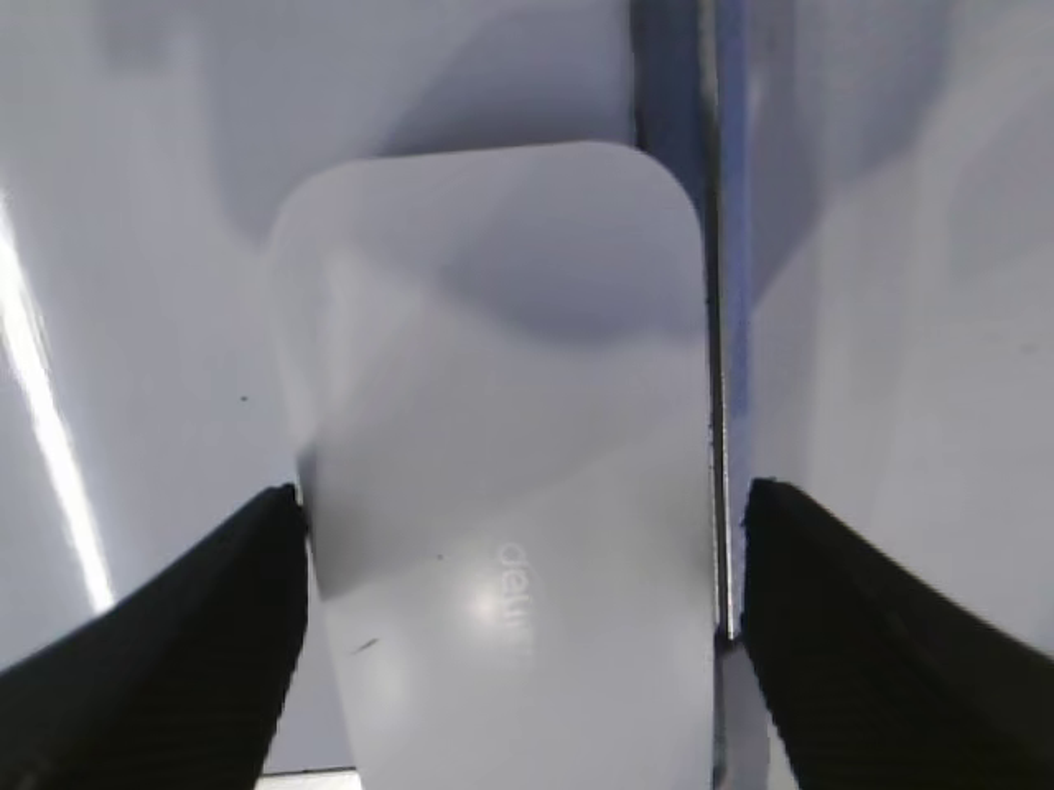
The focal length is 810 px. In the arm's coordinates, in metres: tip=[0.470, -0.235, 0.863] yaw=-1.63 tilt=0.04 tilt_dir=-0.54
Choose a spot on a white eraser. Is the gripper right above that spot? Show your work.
White eraser: at (503, 445)
Spot straight below the gripper: (522, 518)
Error right in the picture ≈ -0.003 m
Error up in the picture ≈ 0.012 m
Picture right, in the arm's axes = (cos(yaw), sin(yaw)) = (cos(-1.63), sin(-1.63)) = (-0.059, -0.998)
Picture up, in the arm's axes = (-sin(yaw), cos(yaw)) = (0.998, -0.059)
Move = error right · picture right + error up · picture up = -0.003 · (-0.059, -0.998) + 0.012 · (0.998, -0.059) = (0.012, 0.002) m
Target = tip + move = (0.470, -0.235) + (0.012, 0.002) = (0.482, -0.233) m
Distance to move = √(0.012² + 0.002²) = 0.012 m
Lined up (within 0.02 m)? 0.012 < 0.02, so yes
